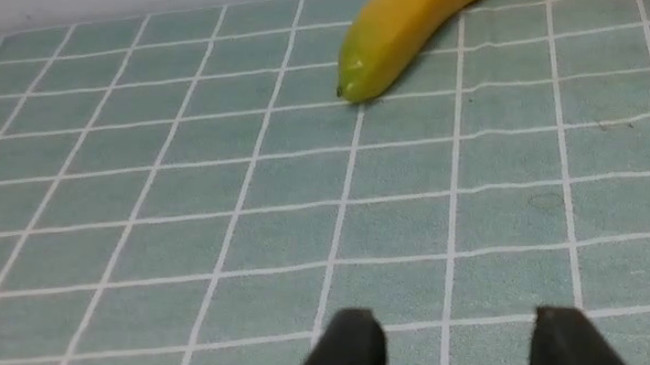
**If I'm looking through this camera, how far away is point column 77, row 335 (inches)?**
15.6 inches

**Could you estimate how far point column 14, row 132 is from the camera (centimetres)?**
53.0 centimetres

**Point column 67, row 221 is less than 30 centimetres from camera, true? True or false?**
false

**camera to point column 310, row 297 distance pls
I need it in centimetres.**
38.4 centimetres

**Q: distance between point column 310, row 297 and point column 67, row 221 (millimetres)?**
134 millimetres

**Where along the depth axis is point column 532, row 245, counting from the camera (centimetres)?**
38.0 centimetres

